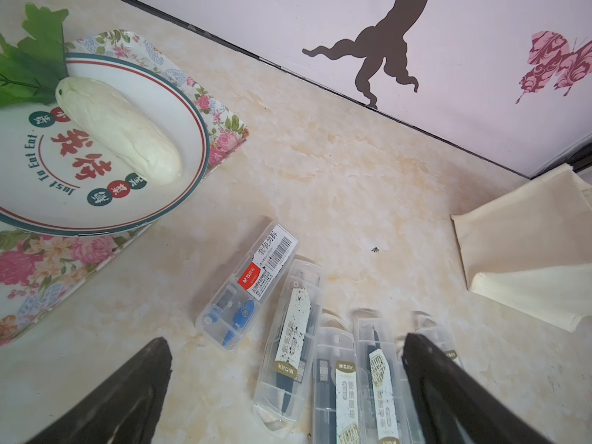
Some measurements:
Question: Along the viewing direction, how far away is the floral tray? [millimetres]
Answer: 182 mm.

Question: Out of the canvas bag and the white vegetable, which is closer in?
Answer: The white vegetable.

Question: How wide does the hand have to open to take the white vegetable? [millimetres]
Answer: 42 mm.

